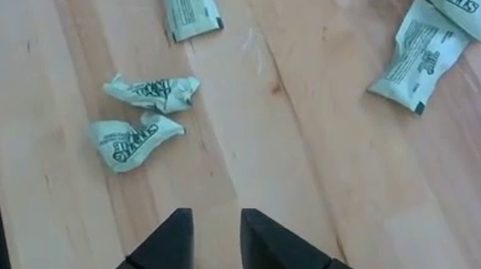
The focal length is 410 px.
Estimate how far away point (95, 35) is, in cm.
26.0
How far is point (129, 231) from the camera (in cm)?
22.6
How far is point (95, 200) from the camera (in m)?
0.236
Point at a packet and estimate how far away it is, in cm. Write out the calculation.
Pixel: (433, 41)
Edges: (396, 44), (444, 71)
Size in pixels = sqrt((444 - 396)**2 + (71 - 44)**2) = 55 px
Actual size ~ 2.6 cm
Depth = focal length * actual size / size in pixels = 410 * 2.6 / 55 = 19.4 cm
